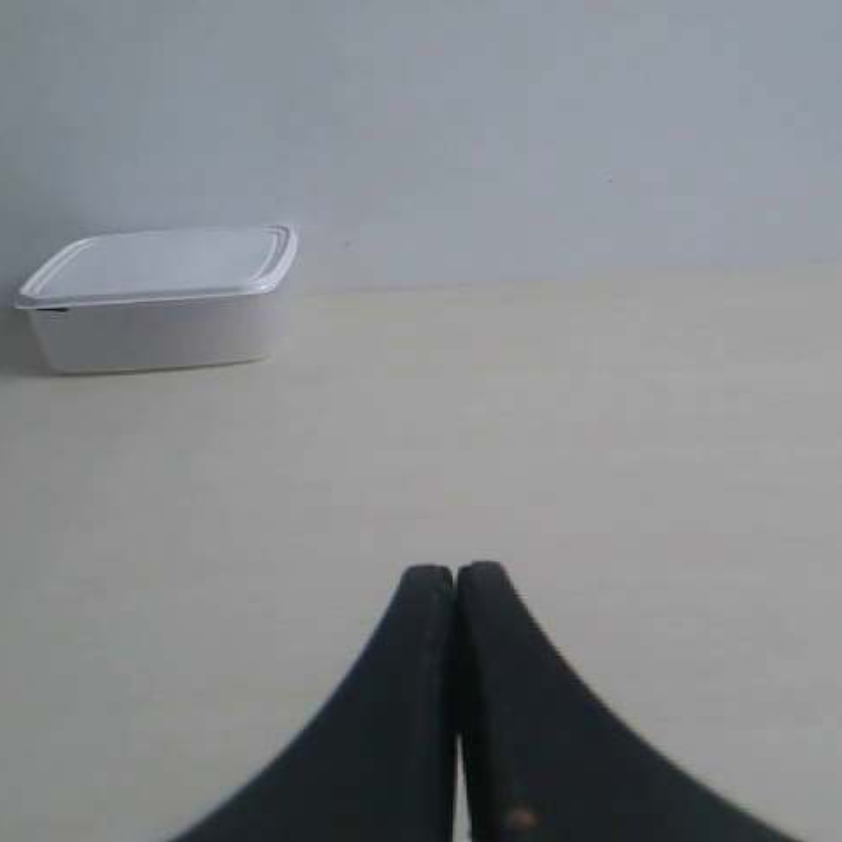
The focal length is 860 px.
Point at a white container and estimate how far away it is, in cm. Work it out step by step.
Pixel: (164, 299)
Opposite edges: (20, 308), (279, 293)
Apparent span = sqrt((279 - 20)**2 + (308 - 293)**2) = 259 px
Actual span ~ 17.8 cm
Distance from the camera = focal length * actual span / apparent span = 860 * 17.8 / 259 = 59.1 cm
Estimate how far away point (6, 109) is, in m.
0.66
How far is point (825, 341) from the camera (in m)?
0.59
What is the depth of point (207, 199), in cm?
69.2
